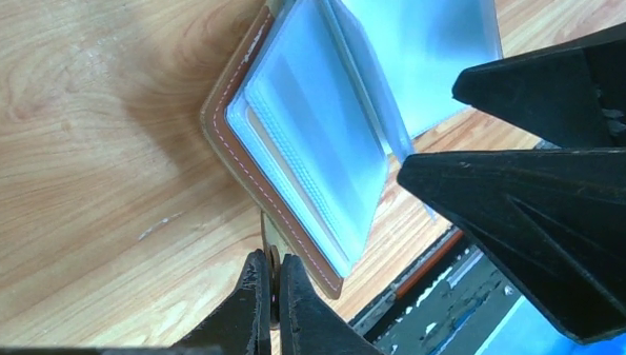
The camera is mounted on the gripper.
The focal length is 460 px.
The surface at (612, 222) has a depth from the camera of 5.0 in.
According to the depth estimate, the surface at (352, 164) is 7.5 in from the camera.
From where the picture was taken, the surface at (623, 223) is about 4.9 in away.
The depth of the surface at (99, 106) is 5.4 in.
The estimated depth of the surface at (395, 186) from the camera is 10.0 in.
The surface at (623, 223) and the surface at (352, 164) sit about 3.7 in from each other.
